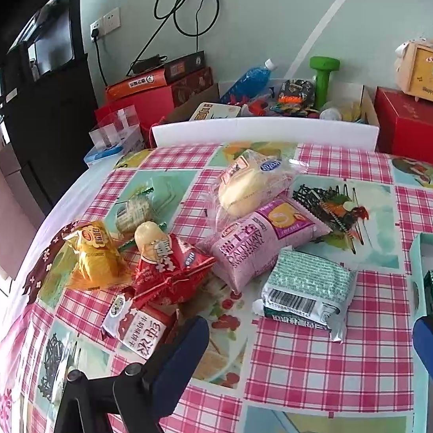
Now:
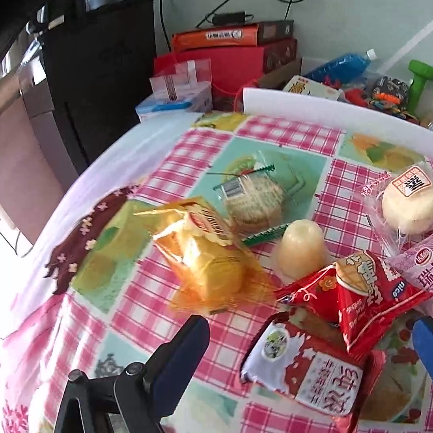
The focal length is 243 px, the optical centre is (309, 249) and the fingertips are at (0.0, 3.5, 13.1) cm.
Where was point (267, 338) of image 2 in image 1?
[114, 303]
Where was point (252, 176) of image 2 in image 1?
[133, 199]
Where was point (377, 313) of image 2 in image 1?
[168, 278]
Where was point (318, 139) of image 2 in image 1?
[196, 157]
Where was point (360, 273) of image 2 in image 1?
[155, 249]
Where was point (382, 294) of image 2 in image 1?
[175, 263]
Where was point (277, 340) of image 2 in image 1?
[118, 303]
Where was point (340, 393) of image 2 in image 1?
[147, 341]
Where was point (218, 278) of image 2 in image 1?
[95, 269]
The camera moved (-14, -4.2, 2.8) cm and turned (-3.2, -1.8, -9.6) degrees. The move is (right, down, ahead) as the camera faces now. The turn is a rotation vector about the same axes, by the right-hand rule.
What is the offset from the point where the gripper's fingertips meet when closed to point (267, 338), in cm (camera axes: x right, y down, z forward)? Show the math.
Same point in image 1: (114, 303)
Lens distortion: too large to triangulate
Depth ≈ 13.1 cm
Right of the camera ≈ -2.4 cm
Down from the camera ≈ 5.1 cm
Offset = (right, down, depth) - fingertips = (-2.4, 5.1, 13.1) - (0.0, 3.5, 13.1) = (-2.4, 1.6, 0.0) cm
Between the fingers? maybe
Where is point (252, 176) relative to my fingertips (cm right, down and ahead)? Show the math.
Same point in image 1: (133, 199)
Lens distortion: too large to triangulate
Depth ≈ 20.8 cm
Right of the camera ≈ -5.1 cm
Down from the camera ≈ -6.6 cm
Offset = (right, down, depth) - fingertips = (-5.1, -6.6, 20.8) - (0.0, 3.5, 13.1) = (-5.1, -10.1, 7.7) cm
Between the fingers? no
